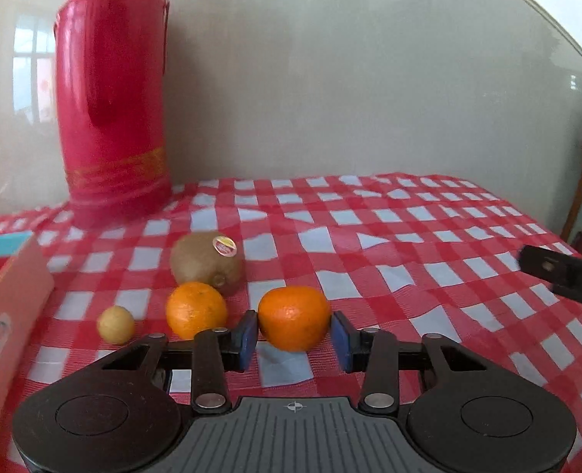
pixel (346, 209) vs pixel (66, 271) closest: Pixel (66, 271).
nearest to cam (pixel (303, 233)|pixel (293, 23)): Pixel (303, 233).
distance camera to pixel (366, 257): 25 cm.
